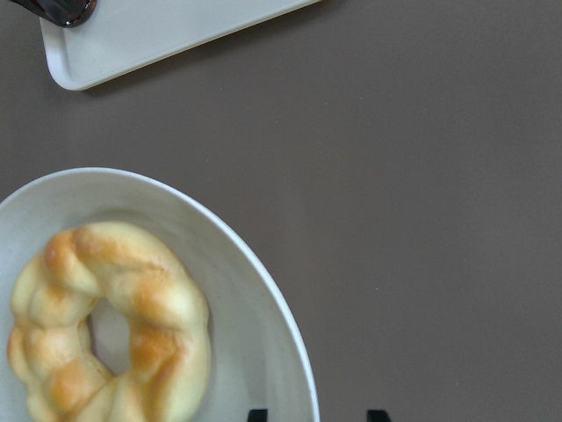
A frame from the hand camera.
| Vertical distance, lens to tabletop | 31 cm. |
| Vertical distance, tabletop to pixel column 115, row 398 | 18 cm. |
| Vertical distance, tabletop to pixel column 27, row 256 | 16 cm. |
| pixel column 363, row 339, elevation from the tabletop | 0 cm. |
